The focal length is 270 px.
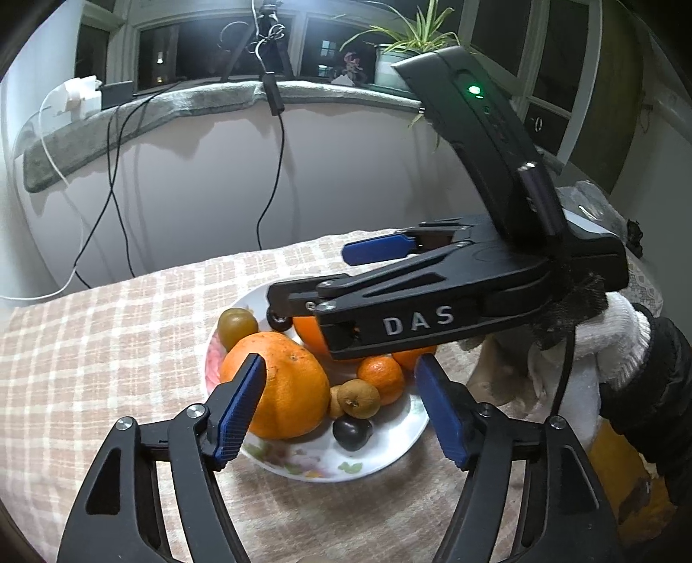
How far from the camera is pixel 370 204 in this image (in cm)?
53.4

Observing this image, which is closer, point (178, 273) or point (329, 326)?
point (329, 326)

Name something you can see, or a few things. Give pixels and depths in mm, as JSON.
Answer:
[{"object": "dark plum", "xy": [351, 432], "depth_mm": 151}, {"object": "longan", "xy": [358, 398], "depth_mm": 152}]

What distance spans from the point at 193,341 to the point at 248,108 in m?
0.323

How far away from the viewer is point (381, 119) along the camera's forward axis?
39.9 centimetres

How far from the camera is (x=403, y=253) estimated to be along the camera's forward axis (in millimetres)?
183

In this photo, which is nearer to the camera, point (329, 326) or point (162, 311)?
point (329, 326)

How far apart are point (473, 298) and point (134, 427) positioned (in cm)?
11.7

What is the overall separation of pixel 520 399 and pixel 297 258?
0.271 meters

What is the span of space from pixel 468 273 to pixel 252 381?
0.091 m

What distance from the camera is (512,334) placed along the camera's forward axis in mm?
112

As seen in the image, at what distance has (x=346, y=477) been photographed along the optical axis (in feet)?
0.429

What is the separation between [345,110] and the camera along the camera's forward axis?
0.366 metres

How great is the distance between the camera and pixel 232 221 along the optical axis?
1.409 ft

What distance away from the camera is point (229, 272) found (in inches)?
11.14

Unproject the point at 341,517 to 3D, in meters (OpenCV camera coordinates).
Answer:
(0.000, 0.155, 0.130)

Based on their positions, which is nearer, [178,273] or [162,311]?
[162,311]

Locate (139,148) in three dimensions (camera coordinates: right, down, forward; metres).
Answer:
(-0.295, -0.205, 0.265)
